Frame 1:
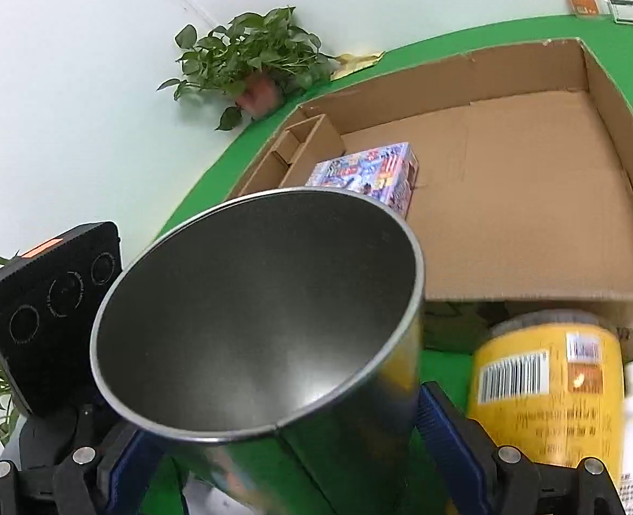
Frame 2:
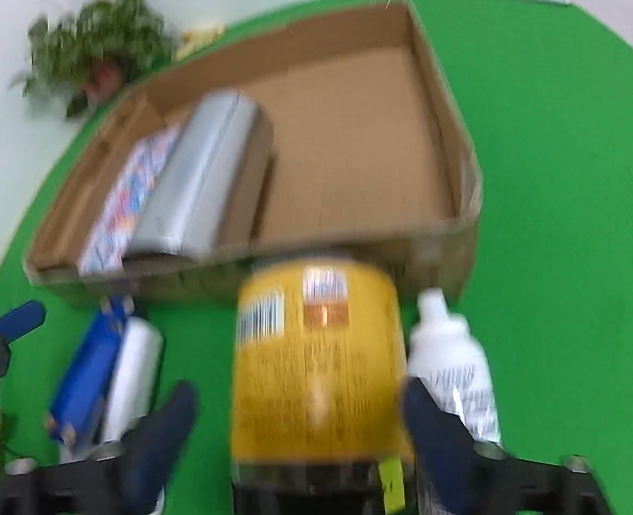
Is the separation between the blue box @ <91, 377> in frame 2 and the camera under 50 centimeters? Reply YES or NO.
YES
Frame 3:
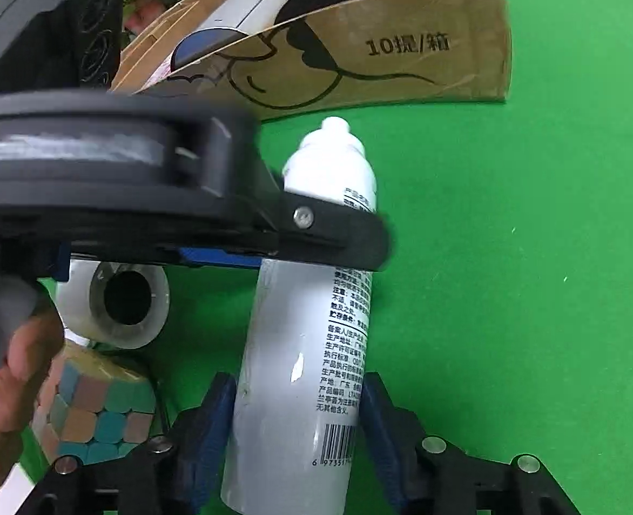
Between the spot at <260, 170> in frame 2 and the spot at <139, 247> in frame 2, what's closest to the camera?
spot at <139, 247> in frame 2
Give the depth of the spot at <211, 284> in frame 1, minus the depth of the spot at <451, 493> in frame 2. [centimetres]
6
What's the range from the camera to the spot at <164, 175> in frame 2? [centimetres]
20
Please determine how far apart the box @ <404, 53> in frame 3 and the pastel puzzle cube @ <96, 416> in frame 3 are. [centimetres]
26
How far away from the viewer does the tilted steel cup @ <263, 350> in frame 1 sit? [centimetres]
13
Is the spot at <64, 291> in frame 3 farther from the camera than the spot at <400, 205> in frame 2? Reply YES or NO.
NO
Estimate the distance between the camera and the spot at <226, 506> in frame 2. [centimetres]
16
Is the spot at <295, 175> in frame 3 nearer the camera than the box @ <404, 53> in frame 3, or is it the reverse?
spot at <295, 175> in frame 3
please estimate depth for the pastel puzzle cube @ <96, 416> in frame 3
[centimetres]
13
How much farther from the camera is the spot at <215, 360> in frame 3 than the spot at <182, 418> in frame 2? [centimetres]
9
